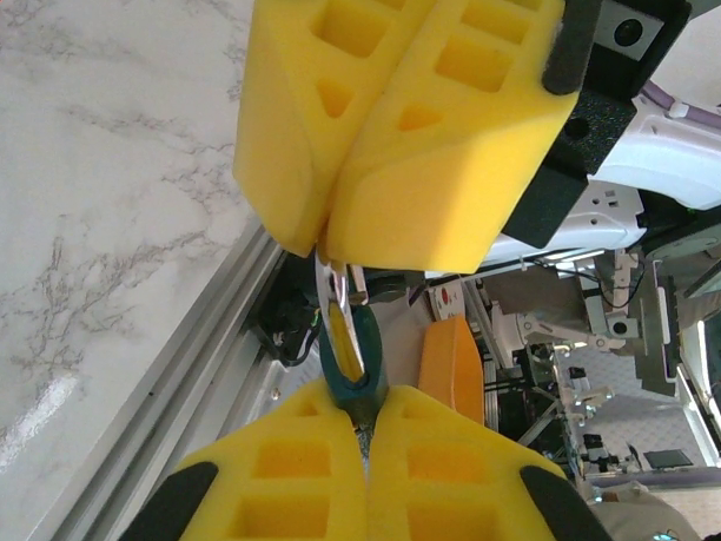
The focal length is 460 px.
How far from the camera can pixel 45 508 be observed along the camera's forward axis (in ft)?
0.77

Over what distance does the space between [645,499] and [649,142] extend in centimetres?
322.0

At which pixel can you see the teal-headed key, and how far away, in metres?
[363, 362], 0.085 metres

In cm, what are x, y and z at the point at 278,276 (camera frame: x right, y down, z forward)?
(-8.1, 0.6, 46.0)

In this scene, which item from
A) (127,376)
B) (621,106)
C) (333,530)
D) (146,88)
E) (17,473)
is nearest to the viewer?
(333,530)

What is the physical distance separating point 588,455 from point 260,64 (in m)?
4.39

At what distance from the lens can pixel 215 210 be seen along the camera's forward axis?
0.41 m

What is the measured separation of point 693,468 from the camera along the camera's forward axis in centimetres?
311.9

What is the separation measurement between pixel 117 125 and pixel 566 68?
0.35m

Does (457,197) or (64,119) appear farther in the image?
(64,119)

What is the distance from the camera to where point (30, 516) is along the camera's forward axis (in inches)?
8.98

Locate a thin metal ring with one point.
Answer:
(332, 283)

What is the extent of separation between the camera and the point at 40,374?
0.814 feet

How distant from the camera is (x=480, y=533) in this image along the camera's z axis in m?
0.06

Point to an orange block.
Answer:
[452, 369]

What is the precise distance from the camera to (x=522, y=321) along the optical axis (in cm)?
143.6

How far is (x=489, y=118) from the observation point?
0.06m

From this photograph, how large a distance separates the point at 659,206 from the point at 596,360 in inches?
160.43

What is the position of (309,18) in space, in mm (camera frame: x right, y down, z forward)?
(-7, -36, 65)
